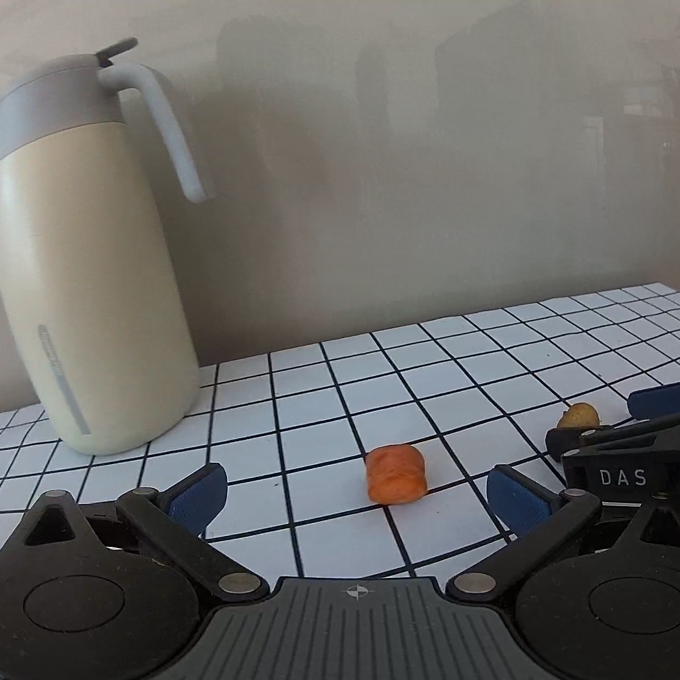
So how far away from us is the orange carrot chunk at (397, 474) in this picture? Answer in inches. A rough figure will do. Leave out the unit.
7
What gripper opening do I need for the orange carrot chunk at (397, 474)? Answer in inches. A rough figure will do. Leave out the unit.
1
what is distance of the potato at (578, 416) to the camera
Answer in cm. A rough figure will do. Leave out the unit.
21
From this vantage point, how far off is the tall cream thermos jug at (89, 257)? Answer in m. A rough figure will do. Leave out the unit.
0.19
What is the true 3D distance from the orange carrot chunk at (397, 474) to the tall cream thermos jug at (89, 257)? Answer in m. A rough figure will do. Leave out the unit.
0.21
